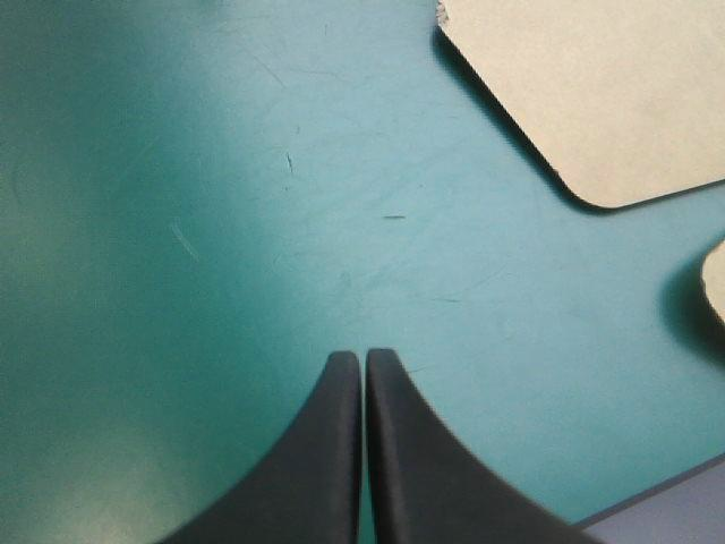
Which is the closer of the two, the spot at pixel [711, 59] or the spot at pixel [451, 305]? the spot at pixel [451, 305]
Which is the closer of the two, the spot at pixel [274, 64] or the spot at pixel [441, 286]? the spot at pixel [441, 286]
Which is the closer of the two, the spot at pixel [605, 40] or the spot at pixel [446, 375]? the spot at pixel [446, 375]
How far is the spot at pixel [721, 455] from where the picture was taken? around 20.5 cm
